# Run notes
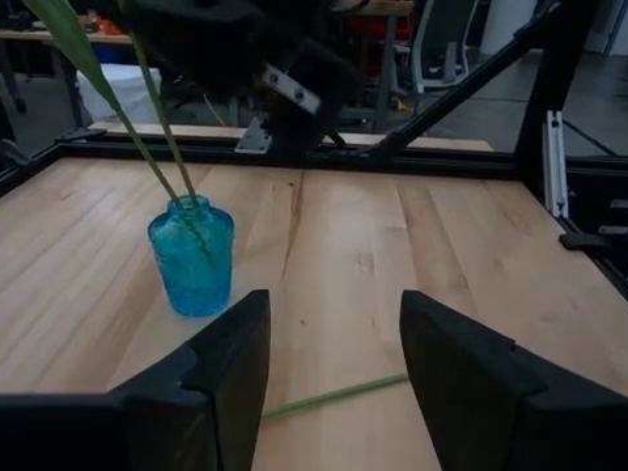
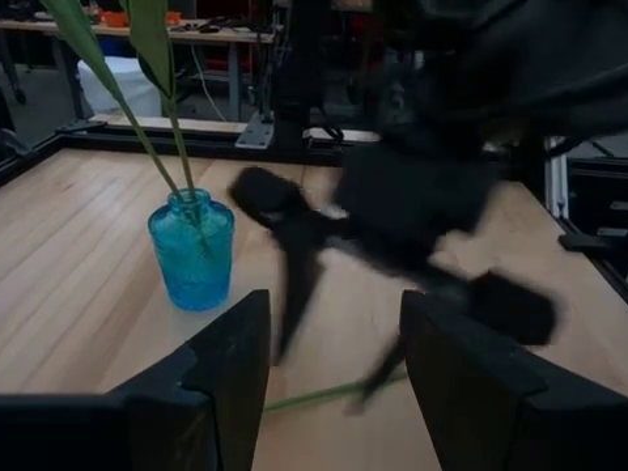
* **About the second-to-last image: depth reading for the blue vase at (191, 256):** 12.9 inches
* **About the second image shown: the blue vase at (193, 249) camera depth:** 12.9 inches
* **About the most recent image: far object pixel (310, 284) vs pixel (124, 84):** Pixel (124, 84)
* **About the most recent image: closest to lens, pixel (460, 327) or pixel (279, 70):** Pixel (460, 327)
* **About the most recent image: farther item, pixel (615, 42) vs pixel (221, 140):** Pixel (221, 140)
